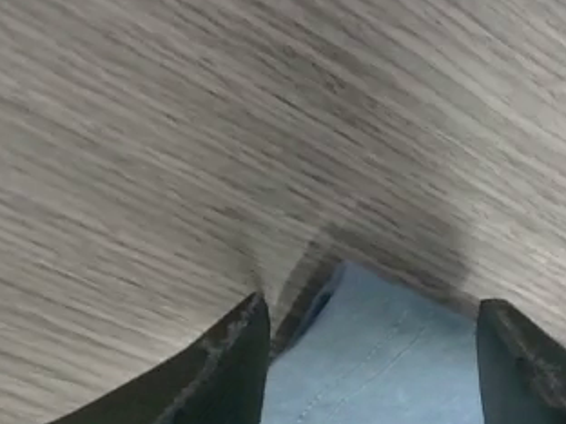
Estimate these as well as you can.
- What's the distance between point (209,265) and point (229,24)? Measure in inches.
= 1.9
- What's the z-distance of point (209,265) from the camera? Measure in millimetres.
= 147
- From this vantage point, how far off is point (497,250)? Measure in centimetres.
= 15.2
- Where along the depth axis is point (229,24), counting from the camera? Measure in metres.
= 0.128
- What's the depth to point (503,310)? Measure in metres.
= 0.130
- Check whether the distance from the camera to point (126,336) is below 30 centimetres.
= Yes.
